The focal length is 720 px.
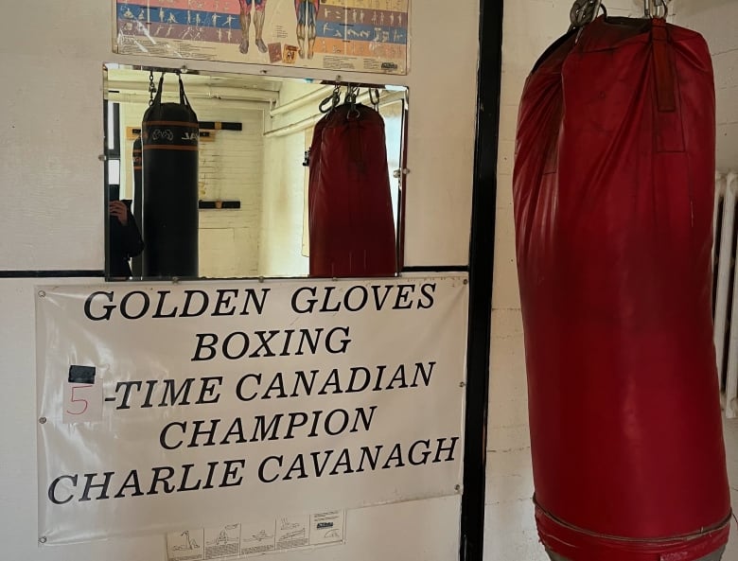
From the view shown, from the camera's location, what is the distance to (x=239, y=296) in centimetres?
185

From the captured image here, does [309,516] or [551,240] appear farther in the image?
[309,516]

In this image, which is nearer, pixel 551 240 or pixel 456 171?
pixel 551 240

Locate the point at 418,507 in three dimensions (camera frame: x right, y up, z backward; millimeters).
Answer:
(144, -660, -2100)

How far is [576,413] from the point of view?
4.35ft

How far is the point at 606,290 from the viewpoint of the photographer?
50.5 inches

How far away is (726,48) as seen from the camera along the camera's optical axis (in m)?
2.07

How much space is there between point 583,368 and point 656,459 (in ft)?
0.65

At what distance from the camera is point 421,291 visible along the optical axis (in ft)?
6.64

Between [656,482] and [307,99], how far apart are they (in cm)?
124

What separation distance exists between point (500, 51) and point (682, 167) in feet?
3.05

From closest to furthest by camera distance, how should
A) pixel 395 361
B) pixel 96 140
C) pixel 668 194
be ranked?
pixel 668 194 < pixel 96 140 < pixel 395 361

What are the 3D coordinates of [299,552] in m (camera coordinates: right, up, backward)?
(-0.19, -0.76, -2.00)

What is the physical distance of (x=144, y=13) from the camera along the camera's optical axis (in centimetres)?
172

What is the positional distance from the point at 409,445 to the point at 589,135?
1.09 metres

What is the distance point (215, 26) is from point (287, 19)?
19cm

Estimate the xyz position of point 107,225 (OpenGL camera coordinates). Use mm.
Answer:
(-628, 132, -1734)

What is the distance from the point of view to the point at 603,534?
1.31 metres

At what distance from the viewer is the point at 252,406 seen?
6.19ft

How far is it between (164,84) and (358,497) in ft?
3.97

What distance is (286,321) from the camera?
1.90 meters

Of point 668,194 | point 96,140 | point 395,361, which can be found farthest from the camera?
point 395,361
